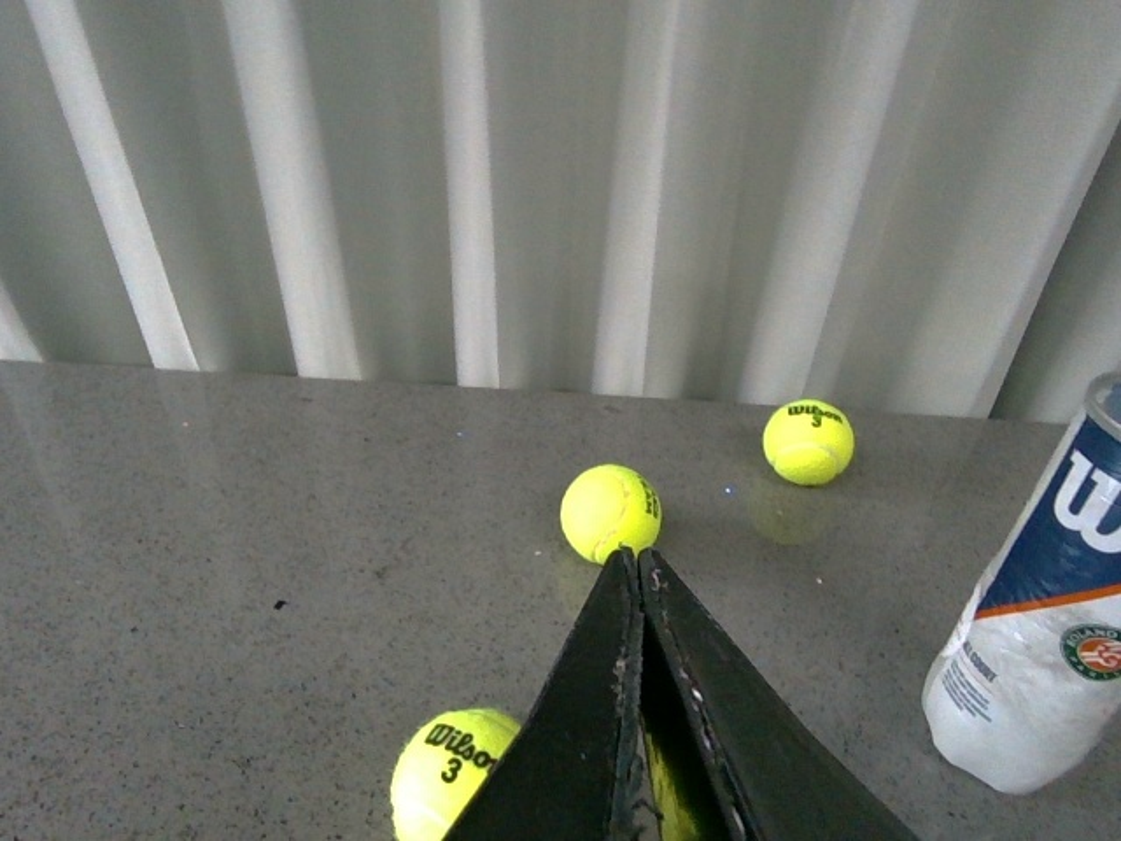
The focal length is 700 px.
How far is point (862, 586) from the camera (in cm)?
47.5
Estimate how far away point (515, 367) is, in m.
0.668
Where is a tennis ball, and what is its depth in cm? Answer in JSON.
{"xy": [612, 512], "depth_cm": 44.4}
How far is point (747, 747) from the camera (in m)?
0.064
